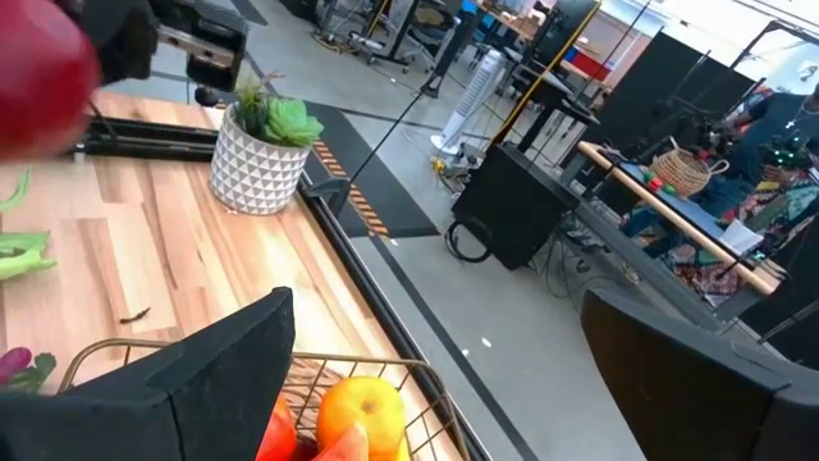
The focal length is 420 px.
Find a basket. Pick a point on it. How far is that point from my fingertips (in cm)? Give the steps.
Where the fingertips would meet: at (446, 303), depth ≈ 10.9 cm
Basket: at (683, 172), depth ≈ 241.2 cm
Forward = object depth − fingertip depth = 241.2 − 10.9 = 230.3 cm
Right of the fingertips ≈ 161.4 cm
Down from the fingertips ≈ -37.3 cm
Distance = √(forward² + right² + down²) = √(230.3² + 161.4² + (-37.3)²) = 283.7 cm
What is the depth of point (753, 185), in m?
2.595
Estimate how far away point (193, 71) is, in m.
0.291
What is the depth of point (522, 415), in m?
1.745
